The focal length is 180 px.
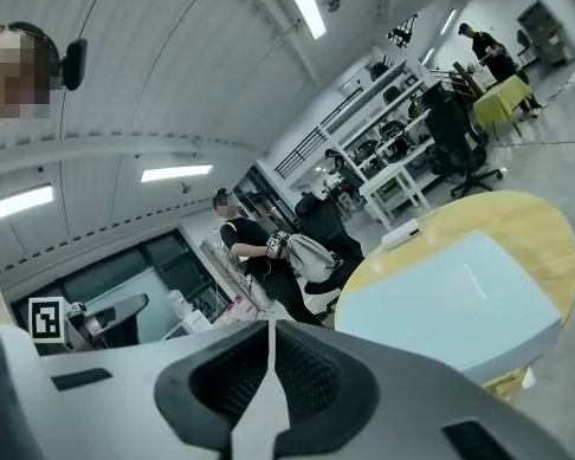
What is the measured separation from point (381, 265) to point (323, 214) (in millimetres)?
1168

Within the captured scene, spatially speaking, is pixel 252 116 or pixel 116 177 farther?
pixel 252 116

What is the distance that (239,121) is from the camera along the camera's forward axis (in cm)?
255.2

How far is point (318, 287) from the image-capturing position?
1.39 m

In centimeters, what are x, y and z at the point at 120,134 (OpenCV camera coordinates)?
(-169.3, -100.5, 126.7)

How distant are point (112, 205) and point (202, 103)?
189.5 centimetres

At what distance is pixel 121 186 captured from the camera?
1.79 metres

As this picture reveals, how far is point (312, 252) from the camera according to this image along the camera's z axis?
1.35 m

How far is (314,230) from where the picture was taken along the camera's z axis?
5.620 feet

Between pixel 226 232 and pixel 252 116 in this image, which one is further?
pixel 252 116

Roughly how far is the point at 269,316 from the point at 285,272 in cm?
154.5

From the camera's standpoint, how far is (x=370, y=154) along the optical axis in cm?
246.1

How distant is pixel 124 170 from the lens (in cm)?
166.5

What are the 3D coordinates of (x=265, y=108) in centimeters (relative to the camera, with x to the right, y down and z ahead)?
(-34.5, -206.8, 268.5)

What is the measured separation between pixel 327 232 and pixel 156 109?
85.04 inches

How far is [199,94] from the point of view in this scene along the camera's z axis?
1.62 meters

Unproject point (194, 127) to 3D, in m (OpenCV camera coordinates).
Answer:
(-1.214, -1.383, 2.014)

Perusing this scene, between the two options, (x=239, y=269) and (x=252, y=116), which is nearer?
(x=239, y=269)

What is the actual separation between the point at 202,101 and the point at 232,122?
0.75 m

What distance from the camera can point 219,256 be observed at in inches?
109.68

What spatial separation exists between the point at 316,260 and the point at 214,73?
220.9cm
